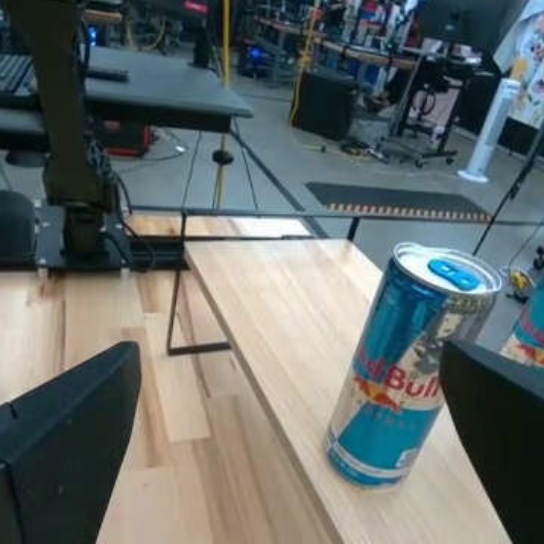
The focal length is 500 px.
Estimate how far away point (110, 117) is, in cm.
102.9
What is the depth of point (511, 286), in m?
2.753
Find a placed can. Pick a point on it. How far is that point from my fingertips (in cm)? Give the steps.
Where the fingertips would meet: at (297, 358), depth ≈ 10.9 cm
Placed can: at (441, 284), depth ≈ 22.1 cm
Ahead = object depth − fingertip depth = 22.1 − 10.9 = 11.2 cm
Right of the fingertips ≈ 7.6 cm
Down from the fingertips ≈ -1.4 cm
Distance = √(ahead² + right² + down²) = √(11.2² + 7.6² + (-1.4)²) = 13.6 cm
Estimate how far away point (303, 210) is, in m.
3.103
